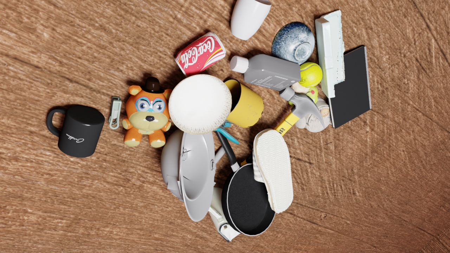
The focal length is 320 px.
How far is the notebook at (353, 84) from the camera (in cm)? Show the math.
Edges: (365, 46), (335, 128)
Actual span across the view ≈ 25.5 cm
Span in pixels = √((365 − 335)² + (128 − 46)²) = 87 px
Distance from the camera = focal length × actual span / span in pixels = 320 × 25.5 / 87 = 93.8 cm
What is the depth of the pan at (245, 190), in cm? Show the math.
Edges: (220, 132), (256, 235)
Actual span across the view ≈ 31.2 cm
Span in pixels = √((256 − 220)² + (235 − 132)²) = 109 px
Distance from the camera = focal length × actual span / span in pixels = 320 × 31.2 / 109 = 91.6 cm
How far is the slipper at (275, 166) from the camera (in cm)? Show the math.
Edges: (268, 128), (276, 213)
Actual span across the view ≈ 24.6 cm
Span in pixels = √((276 − 268)² + (213 − 128)²) = 85 px
Distance from the camera = focal length × actual span / span in pixels = 320 × 24.6 / 85 = 92.6 cm
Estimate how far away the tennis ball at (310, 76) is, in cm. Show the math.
Edges: (310, 62), (310, 87)
Actual span across the view ≈ 6.6 cm
Span in pixels = 87 − 62 = 25 px
Distance from the camera = focal length × actual span / span in pixels = 320 × 6.6 / 25 = 84.5 cm
